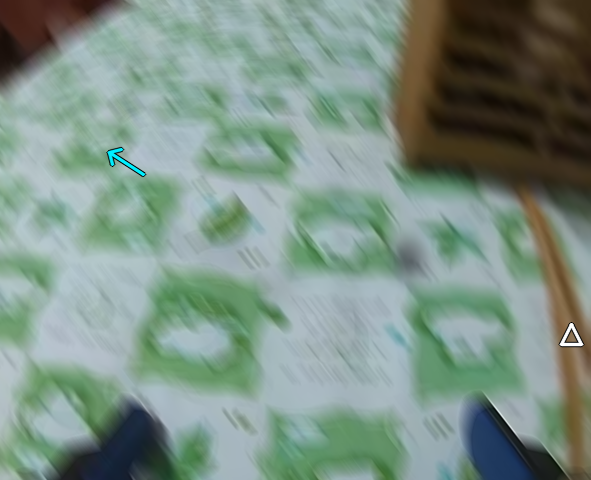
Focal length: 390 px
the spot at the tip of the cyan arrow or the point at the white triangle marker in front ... the point at the white triangle marker
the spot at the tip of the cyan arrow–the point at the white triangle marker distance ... 0.241 m
